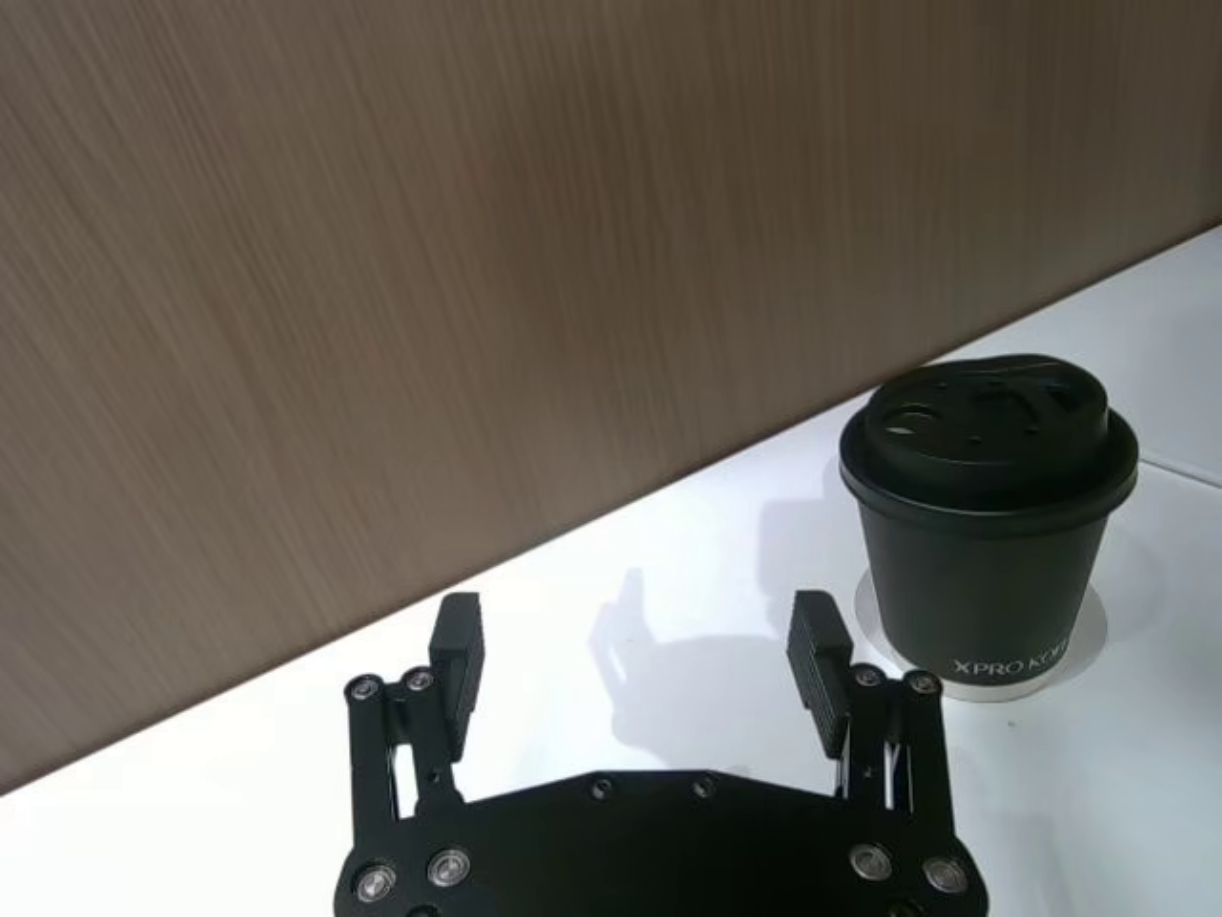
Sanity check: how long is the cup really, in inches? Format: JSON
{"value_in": 4.6}
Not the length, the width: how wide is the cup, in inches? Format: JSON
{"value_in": 3.2}
